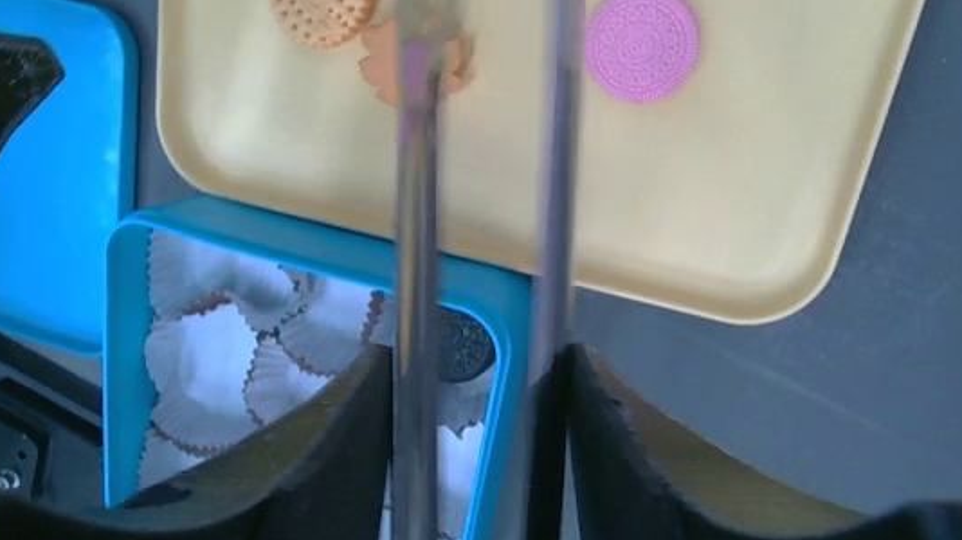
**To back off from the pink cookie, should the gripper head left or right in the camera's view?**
left

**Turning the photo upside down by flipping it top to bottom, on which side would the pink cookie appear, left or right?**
right

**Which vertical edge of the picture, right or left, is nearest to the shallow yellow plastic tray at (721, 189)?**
right

